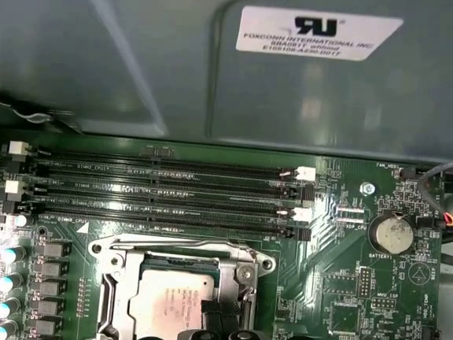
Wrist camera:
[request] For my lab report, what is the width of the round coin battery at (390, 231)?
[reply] approximately 23 millimetres
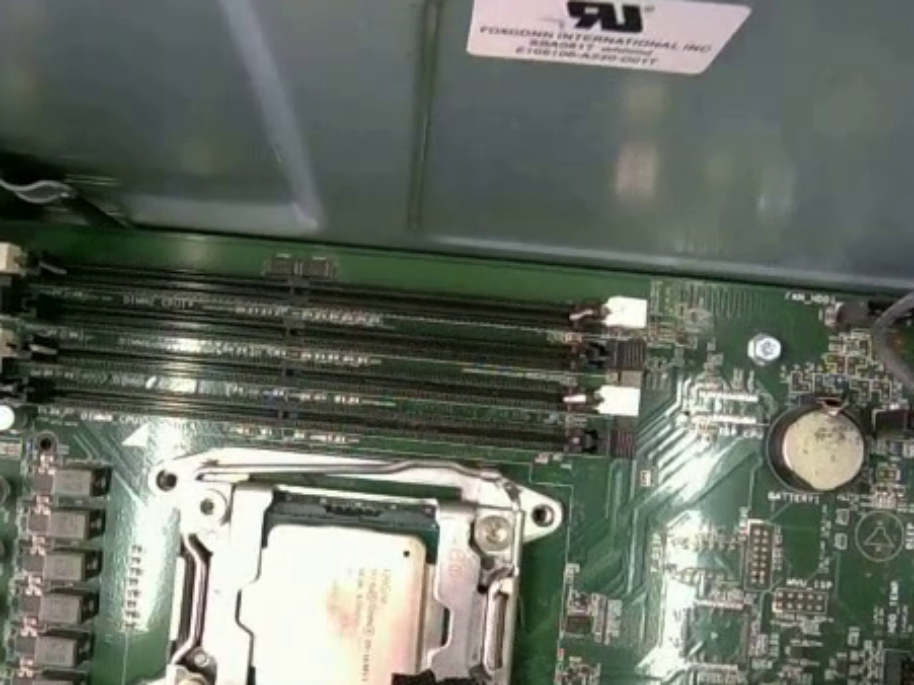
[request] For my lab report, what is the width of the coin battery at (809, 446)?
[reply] approximately 23 millimetres
